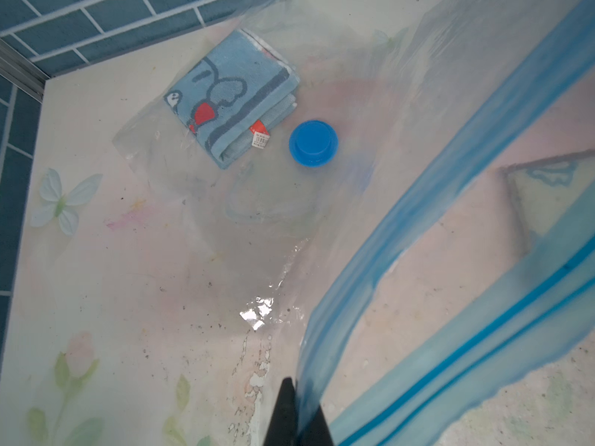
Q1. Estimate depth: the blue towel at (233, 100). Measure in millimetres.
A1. 328 millimeters or so.

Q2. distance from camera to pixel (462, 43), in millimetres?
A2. That's 297 millimeters.

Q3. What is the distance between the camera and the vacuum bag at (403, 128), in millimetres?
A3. About 281 millimeters from the camera.

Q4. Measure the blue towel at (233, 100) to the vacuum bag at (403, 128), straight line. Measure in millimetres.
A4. The distance is about 210 millimeters.

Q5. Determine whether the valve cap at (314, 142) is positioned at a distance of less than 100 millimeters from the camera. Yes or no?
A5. No.

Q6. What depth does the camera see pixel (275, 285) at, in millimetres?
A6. About 258 millimeters.

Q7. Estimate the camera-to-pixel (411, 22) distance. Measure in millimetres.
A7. That's 318 millimeters.

